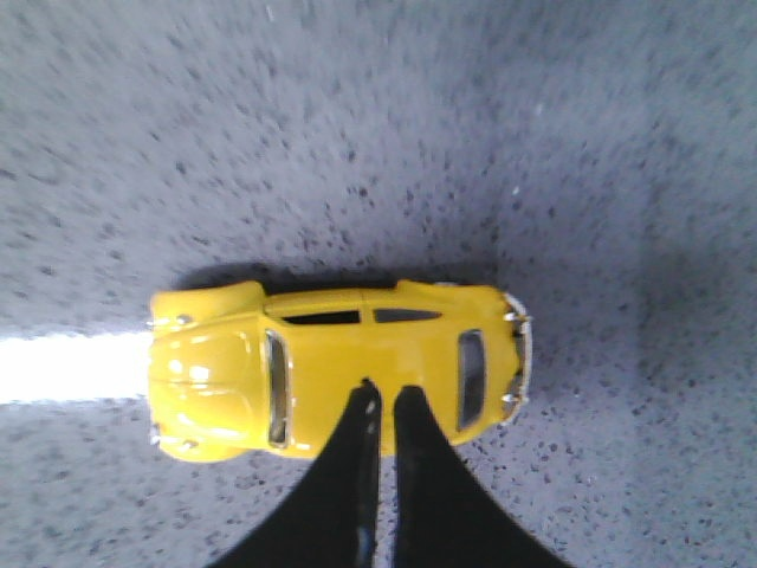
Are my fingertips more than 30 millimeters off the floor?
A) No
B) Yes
B
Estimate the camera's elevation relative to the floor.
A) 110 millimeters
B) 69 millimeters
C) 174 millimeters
C
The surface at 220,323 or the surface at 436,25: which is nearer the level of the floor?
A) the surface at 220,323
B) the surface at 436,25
B
